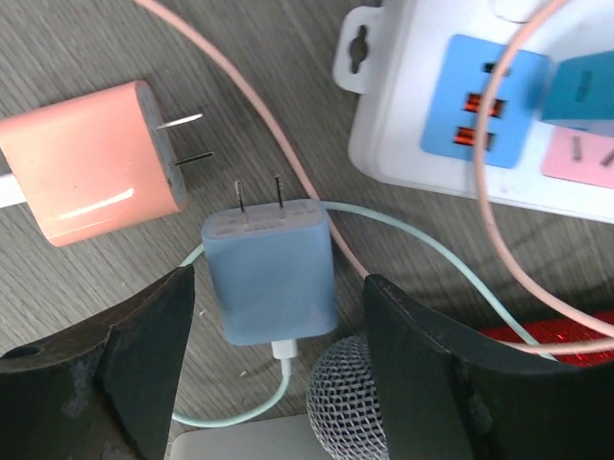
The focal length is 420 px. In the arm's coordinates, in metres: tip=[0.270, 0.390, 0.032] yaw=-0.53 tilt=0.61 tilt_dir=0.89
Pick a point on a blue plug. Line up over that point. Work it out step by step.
Blue plug: pixel (270, 274)
Going straight down, the gripper lands at: (277, 278)
Offset right in the picture ≈ -0.003 m
Offset up in the picture ≈ 0.007 m
Picture right, in the arm's axes = (cos(yaw), sin(yaw)) = (cos(-0.53), sin(-0.53)) = (0.863, -0.506)
Picture up, in the arm's axes = (-sin(yaw), cos(yaw)) = (0.506, 0.863)
Move = offset right · picture right + offset up · picture up = -0.003 · (0.863, -0.506) + 0.007 · (0.506, 0.863) = (0.001, 0.008) m
New position = tip + move = (0.270, 0.390) + (0.001, 0.008) = (0.271, 0.398) m
Length of the move = √(0.001² + 0.008²) = 0.008 m
Lined up to begin with (within 0.02 m)? 0.008 < 0.02, so yes
